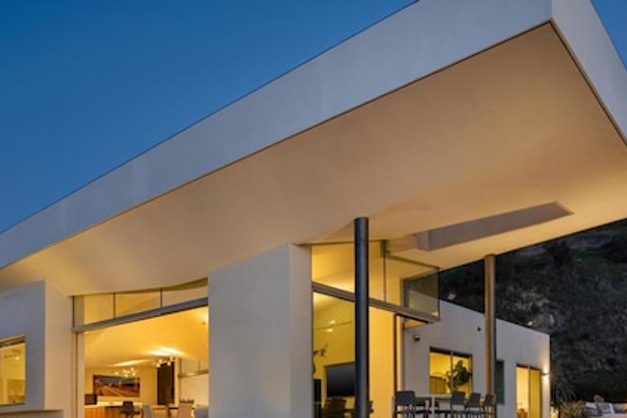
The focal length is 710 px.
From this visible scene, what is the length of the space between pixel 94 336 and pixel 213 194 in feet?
26.2

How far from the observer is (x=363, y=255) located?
11.6m

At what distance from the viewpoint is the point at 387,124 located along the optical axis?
9.57 m

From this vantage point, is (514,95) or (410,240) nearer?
(514,95)

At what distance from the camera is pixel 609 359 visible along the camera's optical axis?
2847 centimetres

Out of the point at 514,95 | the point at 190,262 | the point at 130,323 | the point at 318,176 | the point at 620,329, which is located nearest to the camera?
the point at 514,95

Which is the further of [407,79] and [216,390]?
[216,390]

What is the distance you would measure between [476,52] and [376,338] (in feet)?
28.7

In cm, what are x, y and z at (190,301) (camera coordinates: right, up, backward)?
(-241, -182, -1408)

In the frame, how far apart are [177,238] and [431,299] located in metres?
5.86

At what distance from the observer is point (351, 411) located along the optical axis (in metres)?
12.2

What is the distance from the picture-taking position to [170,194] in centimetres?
1238

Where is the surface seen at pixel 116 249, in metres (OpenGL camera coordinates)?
(-3.98, -0.83, -14.66)

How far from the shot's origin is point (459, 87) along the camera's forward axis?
866 cm

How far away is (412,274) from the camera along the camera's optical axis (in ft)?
49.8

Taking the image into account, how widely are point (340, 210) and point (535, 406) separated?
14497mm

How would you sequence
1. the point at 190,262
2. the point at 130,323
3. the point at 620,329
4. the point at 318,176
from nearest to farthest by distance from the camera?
the point at 318,176 < the point at 190,262 < the point at 130,323 < the point at 620,329

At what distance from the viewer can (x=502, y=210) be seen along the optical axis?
12623mm

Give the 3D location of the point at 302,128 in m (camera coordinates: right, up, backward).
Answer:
(-0.15, 1.12, -10.04)

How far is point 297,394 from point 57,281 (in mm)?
8031

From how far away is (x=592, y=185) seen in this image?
38.1 feet

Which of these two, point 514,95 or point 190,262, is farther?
point 190,262

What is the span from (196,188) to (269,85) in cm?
230
